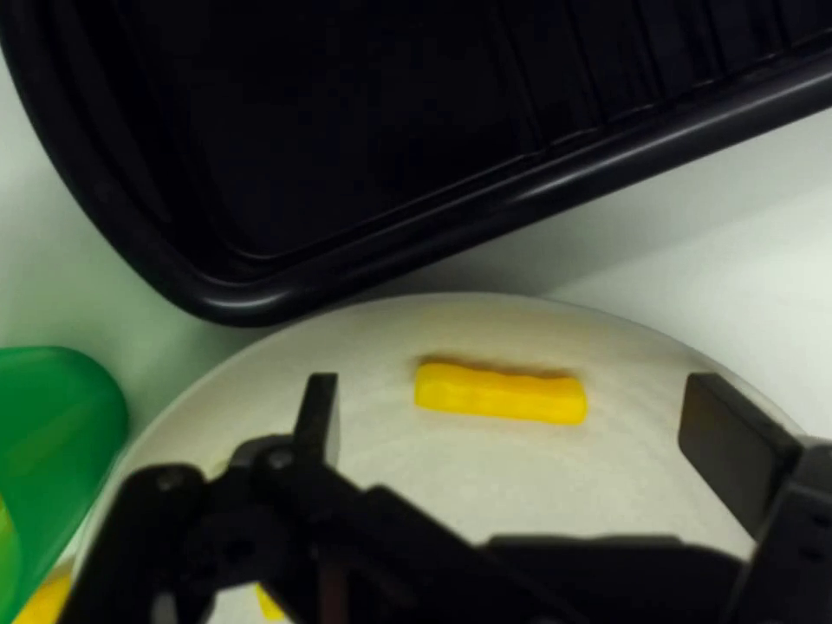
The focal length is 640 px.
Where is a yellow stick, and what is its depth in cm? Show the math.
Pixel: (502, 395)
Endpoints: (415, 384), (586, 403)
Apparent span = sqrt((586 - 415)^2 + (403 - 384)^2) = 172 px
True span ≈ 5.3 cm
Distance from the camera = focal length * true span / apparent span = 640 * 5.3 / 172 = 19.7 cm
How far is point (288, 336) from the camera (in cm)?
18.3
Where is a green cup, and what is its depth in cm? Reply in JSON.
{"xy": [65, 433], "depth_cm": 17.9}
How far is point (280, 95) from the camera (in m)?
0.20
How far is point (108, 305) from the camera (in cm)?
21.8
